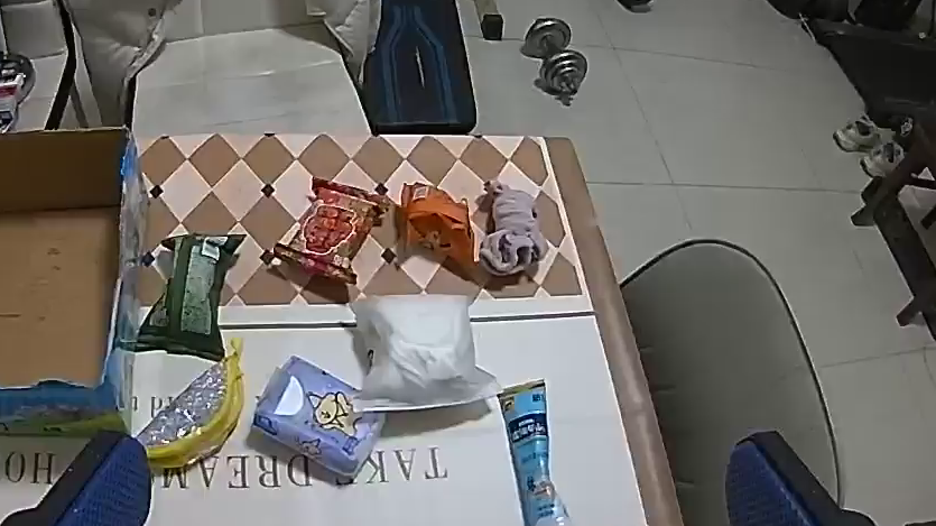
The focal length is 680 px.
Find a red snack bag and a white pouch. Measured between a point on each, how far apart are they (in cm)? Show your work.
Red snack bag: pixel (340, 218), depth ≈ 75.5 cm
White pouch: pixel (420, 339), depth ≈ 66.8 cm
Difference across the image ≈ 15.3 cm
Depth difference = 75.5 - 66.8 = 8.7 cm
Straight-line distance = √(difference across the image² + depth difference²) = √(15.3² + 8.7²) = 17.6 cm
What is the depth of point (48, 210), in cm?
72.3
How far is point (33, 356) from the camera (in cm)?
62.8
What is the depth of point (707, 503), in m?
0.636
